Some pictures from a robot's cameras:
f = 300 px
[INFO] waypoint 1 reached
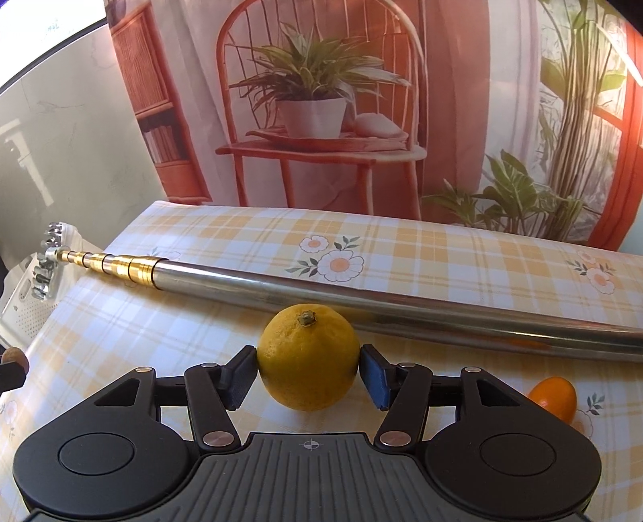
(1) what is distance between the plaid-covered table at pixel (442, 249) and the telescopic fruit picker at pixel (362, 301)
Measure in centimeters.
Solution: 11.6cm
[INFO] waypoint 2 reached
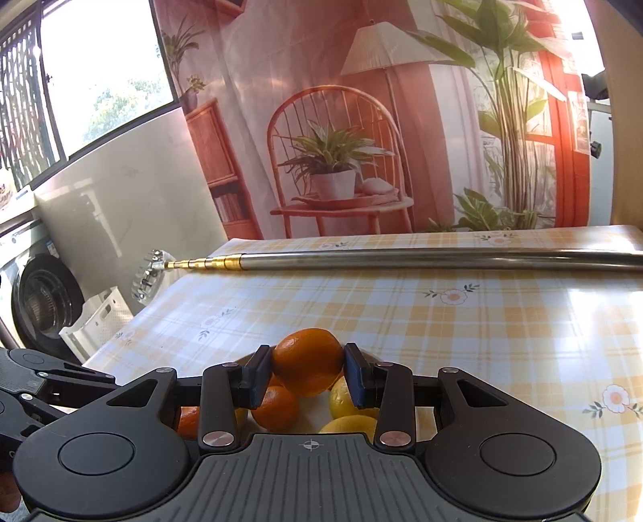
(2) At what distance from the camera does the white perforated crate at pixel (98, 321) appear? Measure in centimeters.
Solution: The camera is 98.9cm from the white perforated crate at pixel (98, 321).
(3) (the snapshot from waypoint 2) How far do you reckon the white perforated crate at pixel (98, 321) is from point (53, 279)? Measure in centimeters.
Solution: That's roughly 41.1cm.
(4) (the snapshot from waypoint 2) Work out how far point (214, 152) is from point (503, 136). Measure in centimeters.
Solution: 90.1cm or so.
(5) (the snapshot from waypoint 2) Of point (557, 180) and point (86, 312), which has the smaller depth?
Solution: Point (557, 180).
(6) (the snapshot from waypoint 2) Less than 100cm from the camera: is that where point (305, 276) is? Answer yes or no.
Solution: yes
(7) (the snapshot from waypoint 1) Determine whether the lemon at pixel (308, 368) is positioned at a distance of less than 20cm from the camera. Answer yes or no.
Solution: yes
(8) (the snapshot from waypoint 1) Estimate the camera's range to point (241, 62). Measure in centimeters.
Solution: Roughly 47.0cm.
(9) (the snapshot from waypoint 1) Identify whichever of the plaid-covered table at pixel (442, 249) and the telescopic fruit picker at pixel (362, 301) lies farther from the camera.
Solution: The plaid-covered table lies farther out.
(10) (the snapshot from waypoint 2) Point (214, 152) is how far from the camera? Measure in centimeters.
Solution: Roughly 96.0cm.
